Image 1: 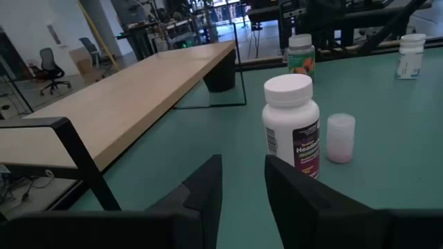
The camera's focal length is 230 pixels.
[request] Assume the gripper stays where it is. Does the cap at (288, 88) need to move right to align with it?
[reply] No.
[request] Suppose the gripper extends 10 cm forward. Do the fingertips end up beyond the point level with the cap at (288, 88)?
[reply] No.
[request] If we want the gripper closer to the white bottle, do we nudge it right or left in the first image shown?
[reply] Right.
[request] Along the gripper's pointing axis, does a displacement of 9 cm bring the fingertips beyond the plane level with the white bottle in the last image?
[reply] No.
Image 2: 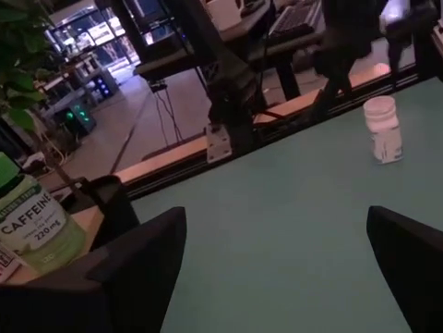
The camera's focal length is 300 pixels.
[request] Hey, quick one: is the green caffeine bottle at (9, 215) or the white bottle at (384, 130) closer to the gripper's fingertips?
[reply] The green caffeine bottle.
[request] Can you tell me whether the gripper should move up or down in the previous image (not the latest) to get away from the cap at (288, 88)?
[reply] Down.
